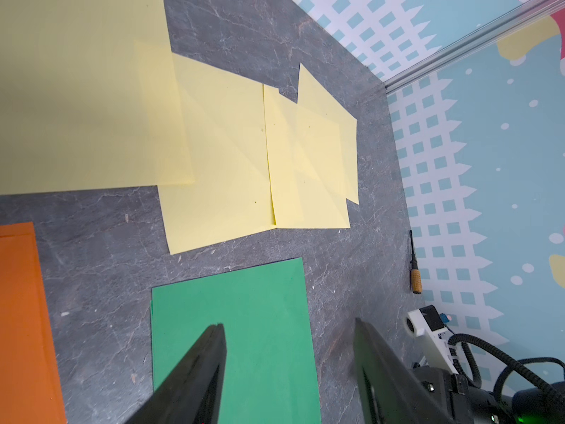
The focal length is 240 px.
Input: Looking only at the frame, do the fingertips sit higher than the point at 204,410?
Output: Yep.
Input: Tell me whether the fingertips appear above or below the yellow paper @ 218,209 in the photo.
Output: In the photo, the fingertips are below the yellow paper @ 218,209.
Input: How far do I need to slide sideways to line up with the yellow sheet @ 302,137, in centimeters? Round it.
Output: That's 3 centimeters right.
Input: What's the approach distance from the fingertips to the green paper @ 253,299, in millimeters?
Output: Approx. 128 millimeters.
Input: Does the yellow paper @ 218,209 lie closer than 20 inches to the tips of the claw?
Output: Yep
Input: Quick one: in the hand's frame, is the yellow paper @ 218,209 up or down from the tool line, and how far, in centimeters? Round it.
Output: The gripper should go 3 centimeters down.
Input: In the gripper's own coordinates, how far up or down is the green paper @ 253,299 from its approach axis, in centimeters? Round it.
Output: Go 12 centimeters down.
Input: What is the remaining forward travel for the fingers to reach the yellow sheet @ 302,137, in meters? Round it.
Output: Roughly 0.32 meters.
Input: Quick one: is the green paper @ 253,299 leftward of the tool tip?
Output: Yep
